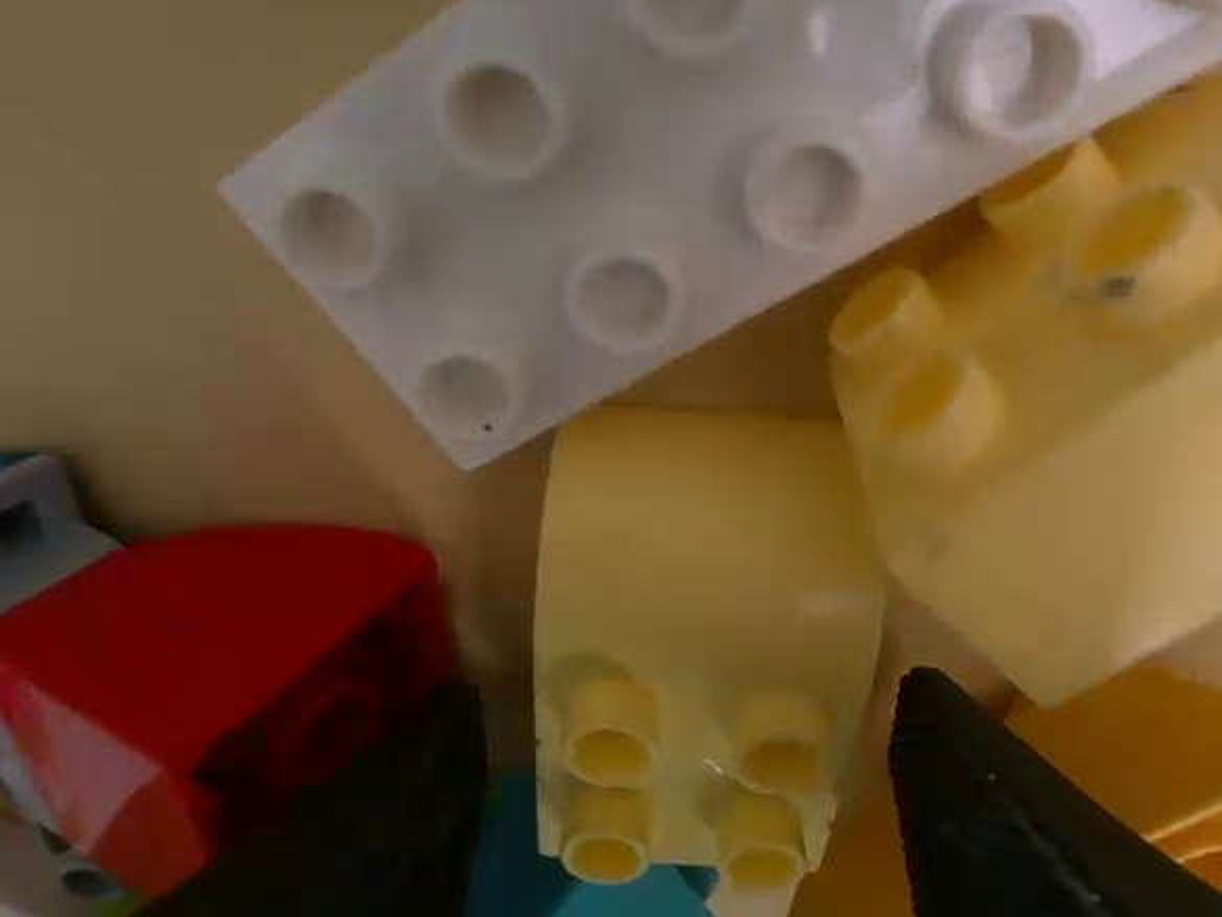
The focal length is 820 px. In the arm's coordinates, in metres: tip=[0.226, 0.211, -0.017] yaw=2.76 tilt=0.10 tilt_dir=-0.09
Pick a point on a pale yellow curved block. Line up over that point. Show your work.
Pale yellow curved block: pixel (706, 564)
Spot straight below the gripper: (691, 721)
Error right in the picture: about 0.002 m
Error up in the picture: about 0.029 m
Picture right, in the arm's axes = (cos(yaw), sin(yaw)) = (cos(2.76), sin(2.76)) = (-0.928, 0.372)
Picture up, in the arm's axes = (-sin(yaw), cos(yaw)) = (-0.372, -0.928)
Move = error right * picture right + error up * picture up = 0.002 * (-0.928, 0.372) + 0.029 * (-0.372, -0.928) = (-0.013, -0.026) m
New position = tip + move = (0.226, 0.211) + (-0.013, -0.026) = (0.213, 0.185) m
Distance to move = sqrt((-0.013)^2 + (-0.026)^2) = 0.029 m
Lined up already (within 0.02 m)? 0.029 >= 0.02, so no
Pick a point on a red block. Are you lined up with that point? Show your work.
Red block: pixel (231, 666)
Spot straight below the gripper: (691, 721)
Error right in the picture: about -0.041 m
Error up in the picture: about 0.020 m
Picture right, in the arm's axes = (cos(yaw), sin(yaw)) = (cos(2.76), sin(2.76)) = (-0.928, 0.372)
Picture up, in the arm's axes = (-sin(yaw), cos(yaw)) = (-0.372, -0.928)
Move = error right * picture right + error up * picture up = -0.041 * (-0.928, 0.372) + 0.020 * (-0.372, -0.928) = (0.031, -0.034) m
New position = tip + move = (0.226, 0.211) + (0.031, -0.034) = (0.257, 0.177) m
Distance to move = sqrt(0.031^2 + (-0.034)^2) = 0.046 m
Lined up (within 0.02 m)? 0.046 >= 0.02, so no
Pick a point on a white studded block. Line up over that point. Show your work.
White studded block: pixel (628, 168)
Spot straight below the gripper: (691, 721)
Error right in the picture: about -0.005 m
Error up in the picture: about 0.063 m
Picture right, in the arm's axes = (cos(yaw), sin(yaw)) = (cos(2.76), sin(2.76)) = (-0.928, 0.372)
Picture up, in the arm's axes = (-sin(yaw), cos(yaw)) = (-0.372, -0.928)
Move = error right * picture right + error up * picture up = -0.005 * (-0.928, 0.372) + 0.063 * (-0.372, -0.928) = (-0.019, -0.060) m
New position = tip + move = (0.226, 0.211) + (-0.019, -0.060) = (0.207, 0.151) m
Distance to move = sqrt((-0.019)^2 + (-0.060)^2) = 0.063 m
Lined up already (within 0.02 m)? 0.063 >= 0.02, so no
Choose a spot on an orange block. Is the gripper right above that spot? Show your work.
Orange block: pixel (1160, 761)
Spot straight below the gripper: (691, 721)
Error right in the picture: about 0.051 m
Error up in the picture: about 0.002 m
Picture right, in the arm's axes = (cos(yaw), sin(yaw)) = (cos(2.76), sin(2.76)) = (-0.928, 0.372)
Picture up, in the arm's axes = (-sin(yaw), cos(yaw)) = (-0.372, -0.928)
Move = error right * picture right + error up * picture up = 0.051 * (-0.928, 0.372) + 0.002 * (-0.372, -0.928) = (-0.048, 0.017) m
New position = tip + move = (0.226, 0.211) + (-0.048, 0.017) = (0.178, 0.228) m
Distance to move = sqrt((-0.048)^2 + 0.017^2) = 0.051 m
Lined up (within 0.02 m)? 0.051 >= 0.02, so no
